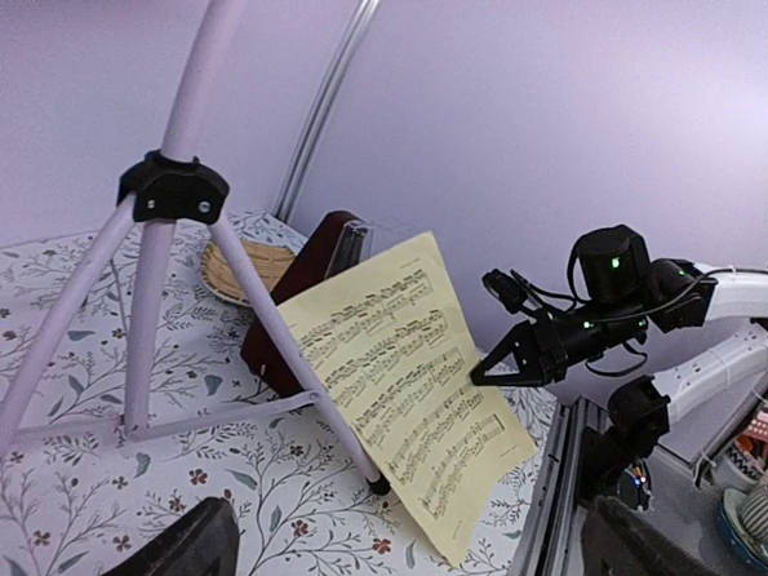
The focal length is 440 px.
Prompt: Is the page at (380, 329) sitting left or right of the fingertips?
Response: left

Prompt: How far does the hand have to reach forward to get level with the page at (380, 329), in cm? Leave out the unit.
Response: 29.1

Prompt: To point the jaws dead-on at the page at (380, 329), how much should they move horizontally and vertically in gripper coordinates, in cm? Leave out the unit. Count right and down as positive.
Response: -2.8, 10.7

